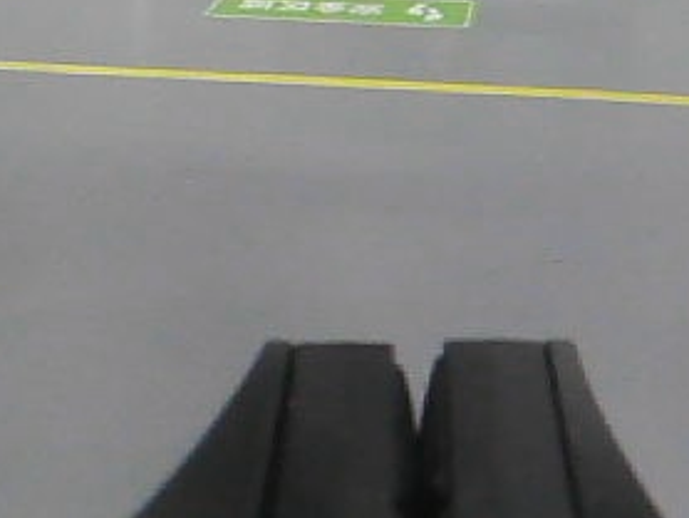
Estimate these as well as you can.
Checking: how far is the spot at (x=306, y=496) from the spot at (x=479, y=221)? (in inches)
They're about 83 inches apart.
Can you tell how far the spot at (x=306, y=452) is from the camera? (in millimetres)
109 millimetres, roughly.
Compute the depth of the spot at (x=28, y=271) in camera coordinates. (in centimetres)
The depth is 206 centimetres.
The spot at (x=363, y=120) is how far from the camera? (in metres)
I'd estimate 2.63 metres.
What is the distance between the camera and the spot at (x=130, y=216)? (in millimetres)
Roughly 2232 millimetres.
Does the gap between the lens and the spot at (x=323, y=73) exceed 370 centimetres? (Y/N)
N
